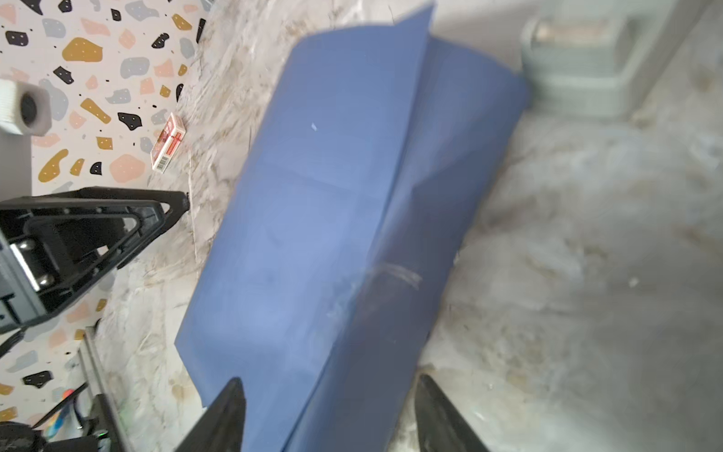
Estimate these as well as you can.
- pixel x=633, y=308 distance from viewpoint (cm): 13.8
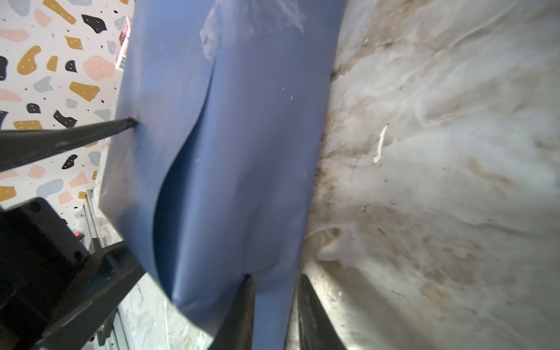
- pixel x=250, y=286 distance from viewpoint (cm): 8.4
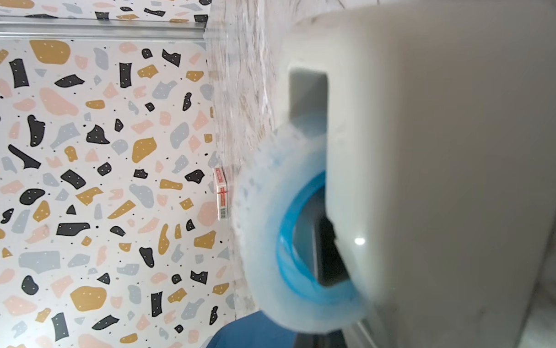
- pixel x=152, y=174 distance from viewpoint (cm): 77.1
